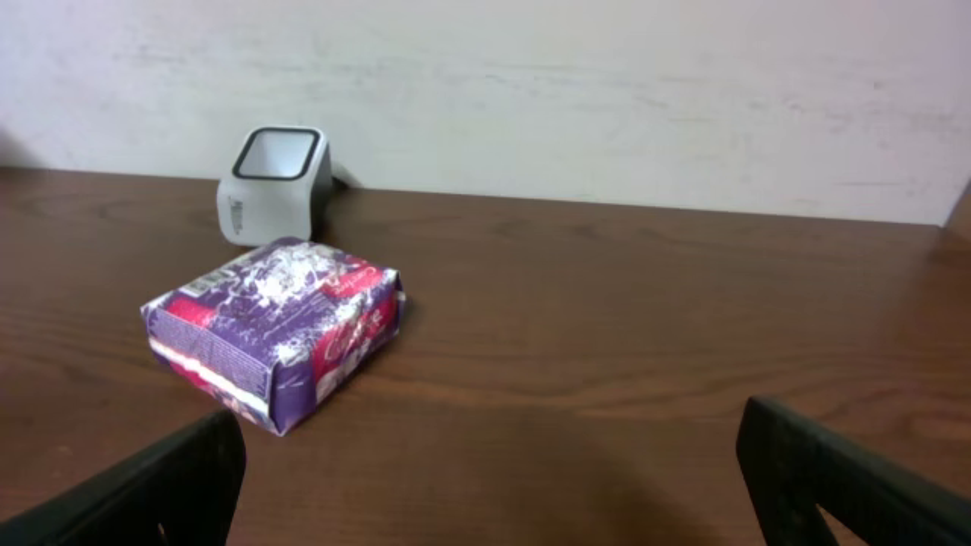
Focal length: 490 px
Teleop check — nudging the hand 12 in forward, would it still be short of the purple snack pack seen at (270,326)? nope
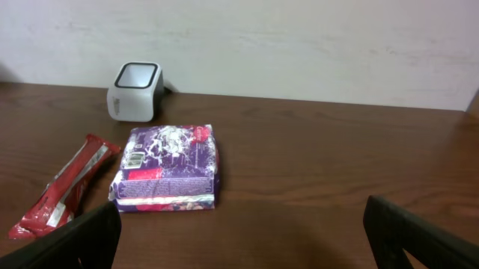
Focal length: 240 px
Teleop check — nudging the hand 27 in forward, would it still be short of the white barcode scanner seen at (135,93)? nope
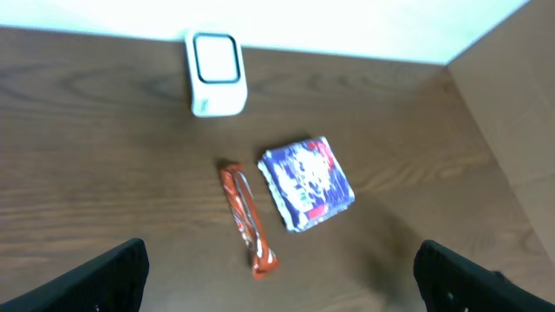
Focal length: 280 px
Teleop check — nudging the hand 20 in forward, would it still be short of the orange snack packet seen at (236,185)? nope
